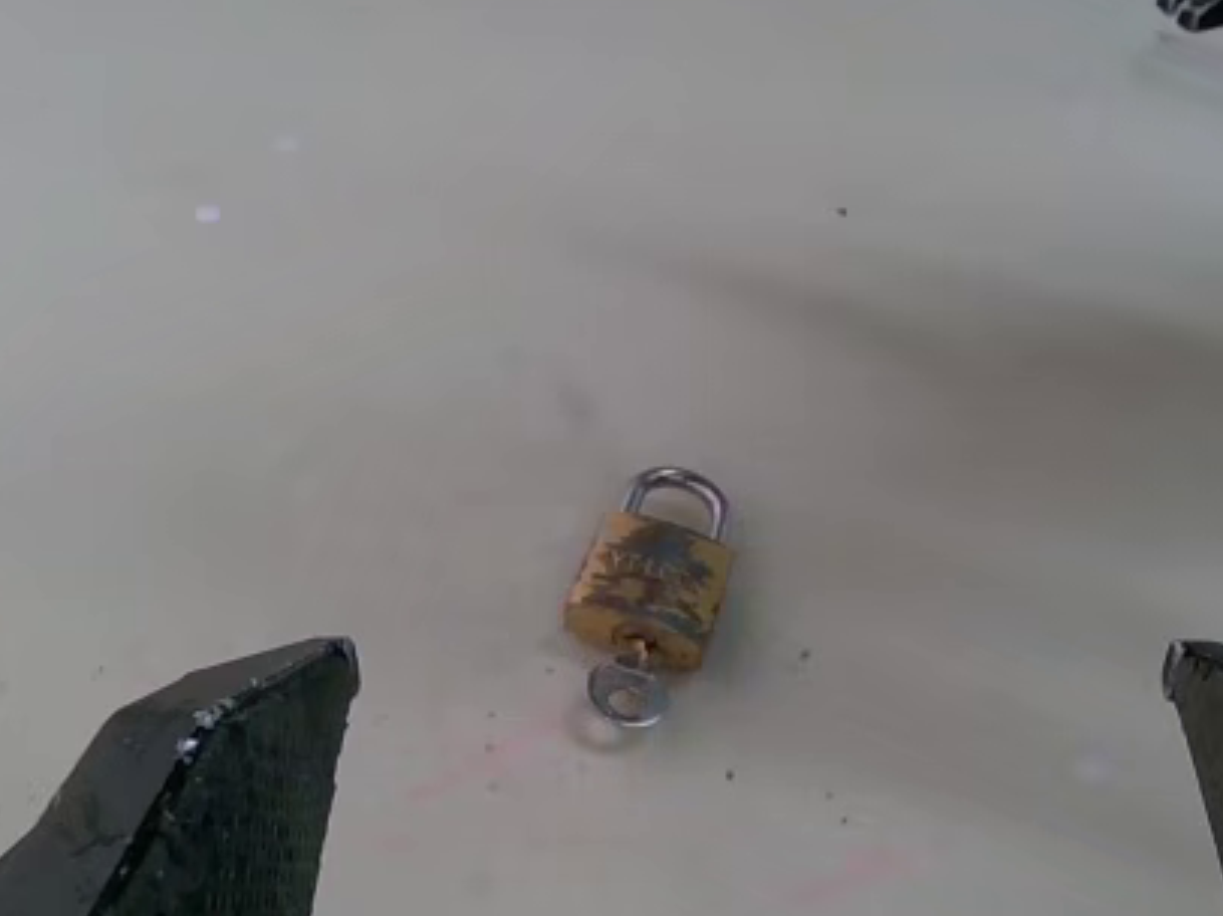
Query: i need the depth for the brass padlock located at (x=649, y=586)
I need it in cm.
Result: 19 centimeters
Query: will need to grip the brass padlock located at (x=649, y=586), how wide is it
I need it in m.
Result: 0.02 meters
